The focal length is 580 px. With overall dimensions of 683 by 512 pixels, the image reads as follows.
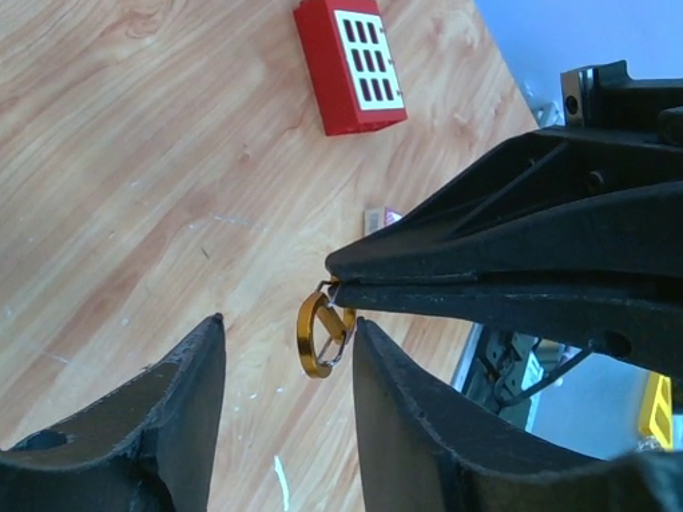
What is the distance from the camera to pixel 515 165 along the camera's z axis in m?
0.189

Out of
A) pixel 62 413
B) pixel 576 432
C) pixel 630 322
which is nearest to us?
pixel 630 322

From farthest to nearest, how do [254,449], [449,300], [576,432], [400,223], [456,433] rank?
[576,432], [254,449], [400,223], [449,300], [456,433]

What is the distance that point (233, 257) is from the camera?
34.7 cm

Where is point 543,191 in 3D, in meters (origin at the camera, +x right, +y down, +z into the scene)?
(0.058, -0.019, 0.173)

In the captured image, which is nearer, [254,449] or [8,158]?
[8,158]

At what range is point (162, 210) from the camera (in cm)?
31.6

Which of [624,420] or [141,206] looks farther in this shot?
[624,420]

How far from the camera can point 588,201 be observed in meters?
0.138

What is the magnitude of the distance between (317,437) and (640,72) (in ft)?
1.978

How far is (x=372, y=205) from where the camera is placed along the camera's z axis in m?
0.457

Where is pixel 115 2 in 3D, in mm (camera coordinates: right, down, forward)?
(-127, -143, 314)

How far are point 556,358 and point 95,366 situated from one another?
0.517m

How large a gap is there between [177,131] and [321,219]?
0.404 feet

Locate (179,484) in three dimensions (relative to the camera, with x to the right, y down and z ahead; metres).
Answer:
(-0.023, 0.033, 0.081)

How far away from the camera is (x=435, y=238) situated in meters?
0.171

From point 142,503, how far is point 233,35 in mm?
362

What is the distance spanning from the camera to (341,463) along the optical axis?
0.385 m

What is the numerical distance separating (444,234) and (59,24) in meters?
0.239

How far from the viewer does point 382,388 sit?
0.327 ft

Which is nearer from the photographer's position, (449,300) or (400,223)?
(449,300)

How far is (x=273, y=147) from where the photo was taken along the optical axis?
1.271 ft

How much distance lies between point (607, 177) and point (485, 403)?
16.04 inches
